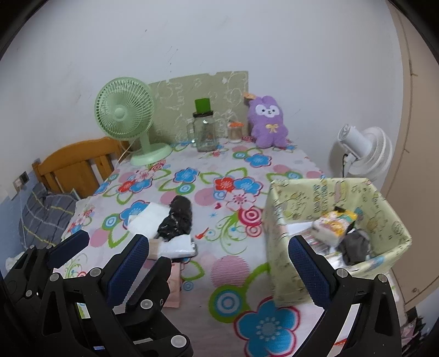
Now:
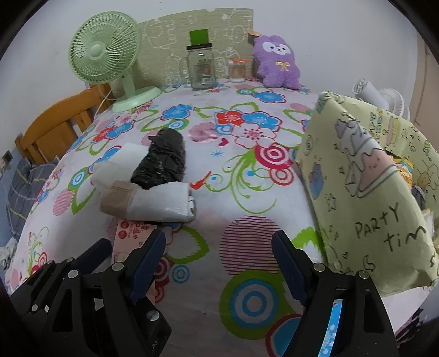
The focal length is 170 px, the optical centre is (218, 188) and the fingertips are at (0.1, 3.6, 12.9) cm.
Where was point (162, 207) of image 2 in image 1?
[178, 250]
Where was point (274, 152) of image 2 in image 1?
[251, 214]
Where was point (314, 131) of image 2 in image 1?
[267, 205]
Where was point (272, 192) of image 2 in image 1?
[245, 241]
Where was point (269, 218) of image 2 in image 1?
[241, 257]
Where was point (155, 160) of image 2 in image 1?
[173, 220]
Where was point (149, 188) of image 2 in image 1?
[169, 240]
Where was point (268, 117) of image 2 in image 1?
[253, 183]
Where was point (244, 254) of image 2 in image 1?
[225, 276]
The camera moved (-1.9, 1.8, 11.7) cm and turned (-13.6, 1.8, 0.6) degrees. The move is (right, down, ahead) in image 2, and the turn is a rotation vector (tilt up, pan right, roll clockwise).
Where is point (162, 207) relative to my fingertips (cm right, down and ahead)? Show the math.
Same point in image 1: (178, 250)
Lens distortion: too large to triangulate
Estimated depth: about 13.9 cm
Right of the camera: about -4.7 cm
Down from the camera: about 1.7 cm
From the fingertips = (right, down, depth) - fingertips = (-4.7, 1.7, 13.9) - (0.1, 3.6, 12.9) = (-4.8, -1.9, 1.0) cm
Between the fingers? maybe
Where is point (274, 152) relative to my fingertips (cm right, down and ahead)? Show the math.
Same point in image 1: (251, 214)
Lens distortion: small
Corrected for the turn = (251, 214) rotated by (13.6, -1.8, -0.6) degrees = (245, 173)
Shift in x = 245 - 274 = -29 px
Pixels from centre = 245 - 218 = 27 px
Depth = (focal length * move right - pixels from centre * move ahead) / shift = (170 * (-1.9) - 27 * 11.7) / (-29) = (-323 - 315.9) / (-29) = -638.9 / (-29) = 22.0 cm
Right of the camera: about 7.7 cm
Down from the camera: about -4.9 cm
From the fingertips = (right, down, depth) - fingertips = (7.7, -4.9, 22.0) - (0.1, 3.6, 12.9) = (7.6, -8.5, 9.1) cm
Between the fingers? no
